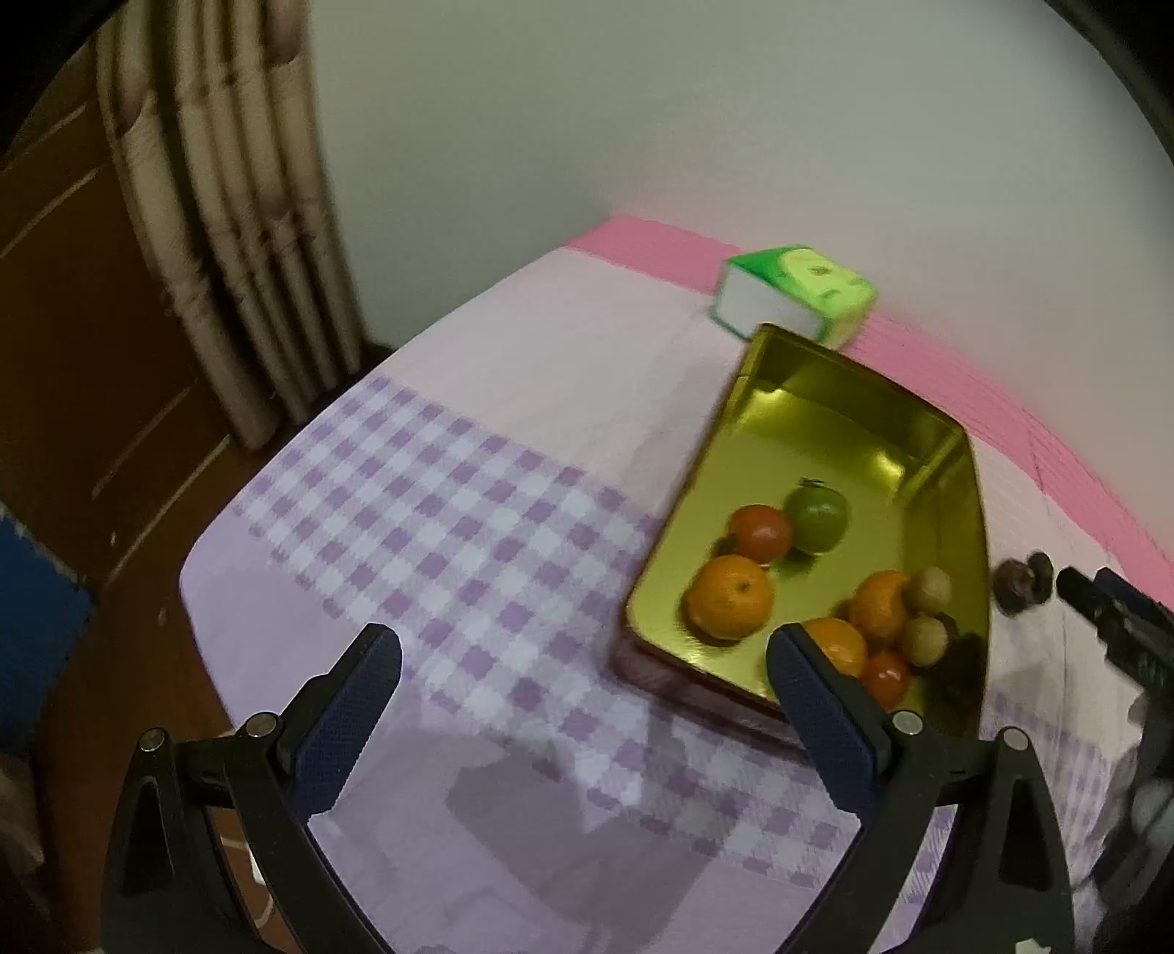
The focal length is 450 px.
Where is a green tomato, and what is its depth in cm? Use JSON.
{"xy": [817, 511], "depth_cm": 20.6}
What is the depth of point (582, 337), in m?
0.324
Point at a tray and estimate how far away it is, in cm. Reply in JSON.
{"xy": [800, 412], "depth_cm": 29.1}
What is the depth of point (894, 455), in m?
0.274
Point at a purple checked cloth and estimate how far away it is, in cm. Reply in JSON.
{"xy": [523, 803], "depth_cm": 15.3}
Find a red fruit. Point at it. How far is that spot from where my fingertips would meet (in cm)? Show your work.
Where the fingertips would meet: pixel (583, 618), depth ≈ 13.1 cm
Red fruit: pixel (760, 531), depth ≈ 20.1 cm
Ahead = object depth − fingertip depth = 20.1 − 13.1 = 7.0 cm
Right of the fingertips ≈ 8.3 cm
Down from the fingertips ≈ -2.0 cm
Total distance = √(ahead² + right² + down²) = √(7.0² + 8.3² + (-2.0)²) = 11.0 cm
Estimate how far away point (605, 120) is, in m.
0.405
